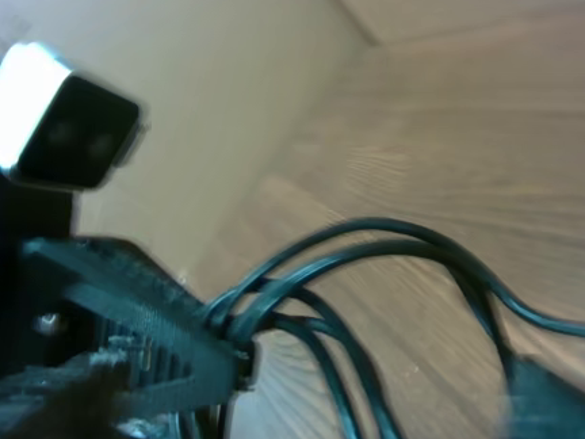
**Question:** Which is farther out, the spot at (225, 397) or the spot at (345, 315)?
**Answer:** the spot at (345, 315)

**Question:** For this image, determine the depth of the spot at (532, 77).
**Answer:** 0.493 metres

**Question:** The spot at (168, 262) — depth?
**Answer:** 1.013 metres

**Question:** So which is further, the spot at (253, 151) or the spot at (2, 205)?
**Answer:** the spot at (253, 151)

**Question:** What's the range from the camera to the spot at (19, 123)?
**Answer:** 0.148 metres

